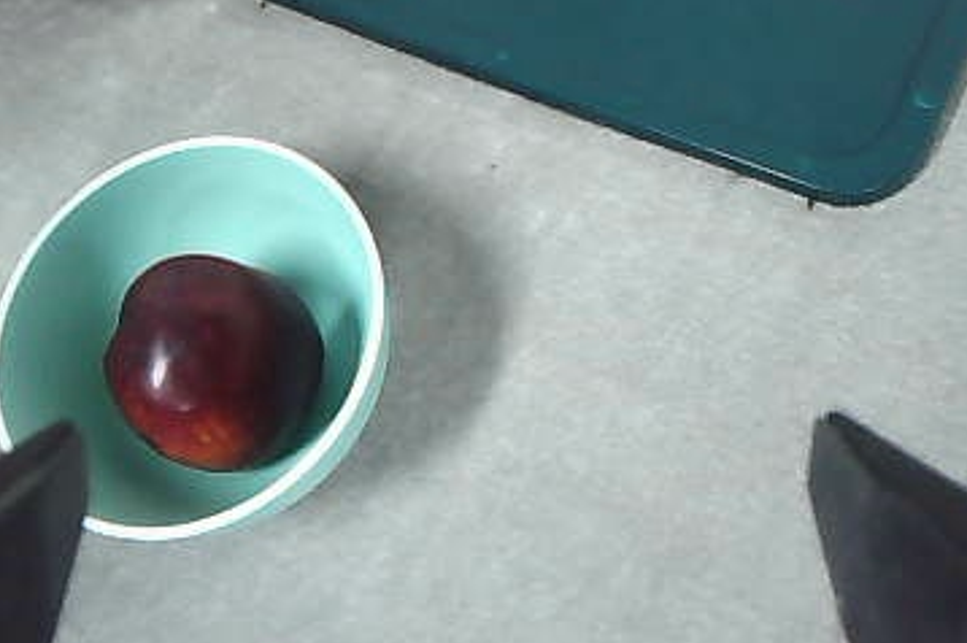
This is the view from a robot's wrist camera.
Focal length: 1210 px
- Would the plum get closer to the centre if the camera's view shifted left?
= yes
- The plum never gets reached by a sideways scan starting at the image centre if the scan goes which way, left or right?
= right
